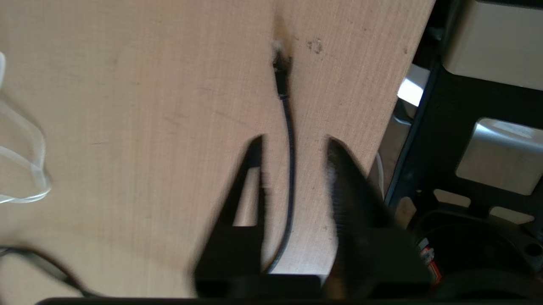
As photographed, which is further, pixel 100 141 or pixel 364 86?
pixel 100 141

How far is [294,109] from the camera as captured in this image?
22.0cm

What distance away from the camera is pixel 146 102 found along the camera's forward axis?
0.821ft

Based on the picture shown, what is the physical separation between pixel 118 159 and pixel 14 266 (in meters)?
0.234

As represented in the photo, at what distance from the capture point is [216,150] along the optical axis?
250 mm

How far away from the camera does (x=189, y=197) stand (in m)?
0.275

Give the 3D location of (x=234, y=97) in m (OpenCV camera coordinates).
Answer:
(-0.031, -0.050, 0.229)

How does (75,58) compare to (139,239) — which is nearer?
(75,58)

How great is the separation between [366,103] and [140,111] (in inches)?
7.78

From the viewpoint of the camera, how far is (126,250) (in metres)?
0.320

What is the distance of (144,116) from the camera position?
256 mm

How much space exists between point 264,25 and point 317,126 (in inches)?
3.41

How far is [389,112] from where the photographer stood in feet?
0.675

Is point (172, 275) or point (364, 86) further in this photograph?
point (172, 275)

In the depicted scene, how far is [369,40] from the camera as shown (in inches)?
7.61

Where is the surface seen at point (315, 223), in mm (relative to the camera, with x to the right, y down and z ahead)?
(39, 60, 251)

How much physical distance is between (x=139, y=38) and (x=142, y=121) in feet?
0.237
